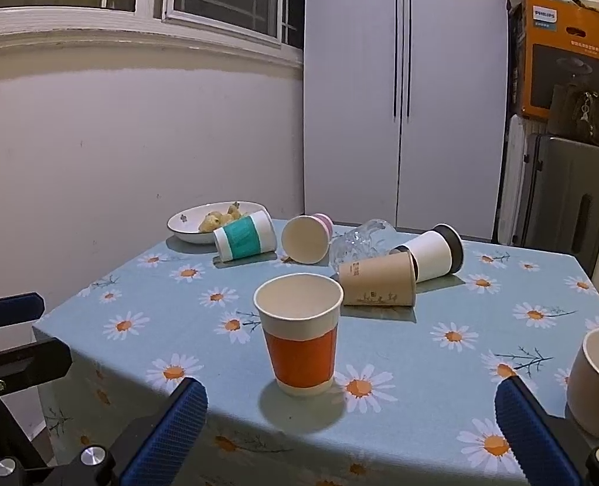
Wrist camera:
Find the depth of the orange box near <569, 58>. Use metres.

The orange box near <569, 58> is at a depth of 0.976 meters.

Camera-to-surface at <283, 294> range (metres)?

Seen from the camera, the surface at <283, 294> lies at a depth of 0.311 meters.

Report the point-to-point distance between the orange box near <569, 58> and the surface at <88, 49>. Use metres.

A string stretched from the orange box near <569, 58> to the surface at <88, 49> would measure 1.590 meters.

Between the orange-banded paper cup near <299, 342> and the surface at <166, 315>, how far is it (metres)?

The segment joining the surface at <166, 315> and the orange-banded paper cup near <299, 342> has a length of 0.244 meters.

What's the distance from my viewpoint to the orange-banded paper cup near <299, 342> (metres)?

Relative to the camera, the orange-banded paper cup near <299, 342> sits at a depth of 0.267 meters.

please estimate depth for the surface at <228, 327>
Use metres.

The surface at <228, 327> lies at roughly 0.408 meters from the camera.

